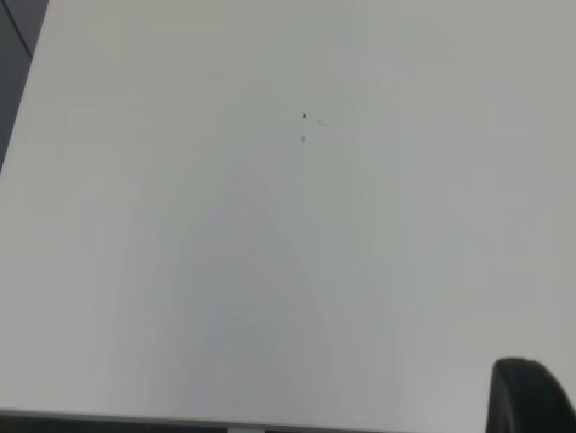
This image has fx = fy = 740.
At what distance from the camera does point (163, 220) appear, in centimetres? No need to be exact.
53 centimetres

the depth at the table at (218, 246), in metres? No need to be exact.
0.52 metres

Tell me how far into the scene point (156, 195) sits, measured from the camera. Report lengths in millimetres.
540 millimetres

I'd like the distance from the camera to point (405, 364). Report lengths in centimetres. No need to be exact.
48 centimetres

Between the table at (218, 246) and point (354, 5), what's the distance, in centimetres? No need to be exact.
24 centimetres

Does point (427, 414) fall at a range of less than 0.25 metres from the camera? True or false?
False

